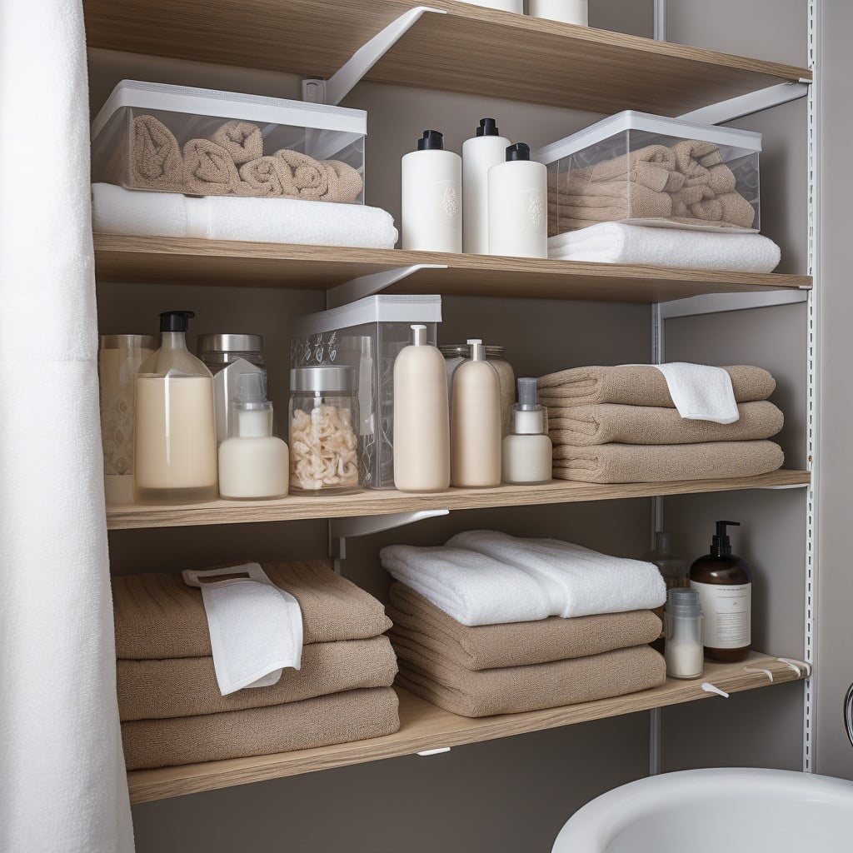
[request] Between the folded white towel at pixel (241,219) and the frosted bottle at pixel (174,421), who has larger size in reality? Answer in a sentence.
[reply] Between the folded white towel at pixel (241,219) and the frosted bottle at pixel (174,421), the one that would be longer end to end is the folded white towel.
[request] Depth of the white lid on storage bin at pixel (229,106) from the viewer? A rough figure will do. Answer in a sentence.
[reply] From the lens, the white lid on storage bin at pixel (229,106) is about 1.5 metres away.
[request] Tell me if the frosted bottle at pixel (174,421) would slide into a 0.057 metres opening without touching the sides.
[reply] no
